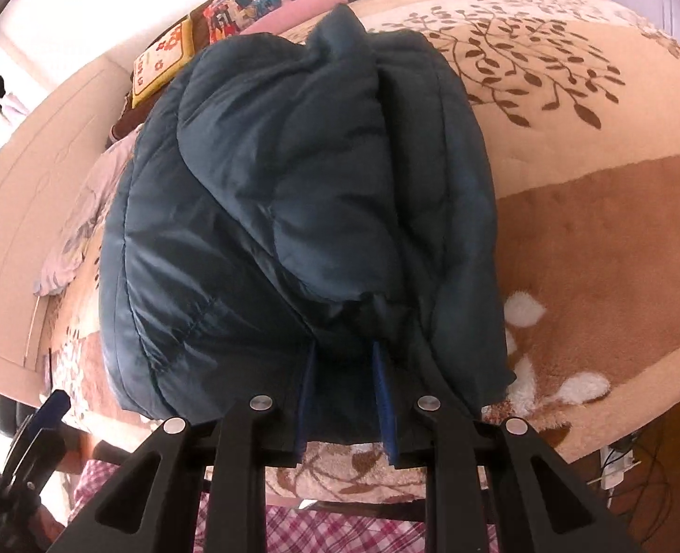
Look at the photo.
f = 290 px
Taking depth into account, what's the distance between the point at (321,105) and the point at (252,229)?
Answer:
2.3 inches.
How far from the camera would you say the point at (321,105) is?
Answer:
4.2 inches.
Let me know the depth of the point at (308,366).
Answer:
3.8 inches.
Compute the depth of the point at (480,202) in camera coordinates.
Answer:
4.4 inches.
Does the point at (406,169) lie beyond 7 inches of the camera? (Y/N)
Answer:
N.
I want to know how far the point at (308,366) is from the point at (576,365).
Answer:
5.4 inches.
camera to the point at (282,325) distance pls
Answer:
4.5 inches.
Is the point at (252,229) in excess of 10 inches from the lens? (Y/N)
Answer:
N.
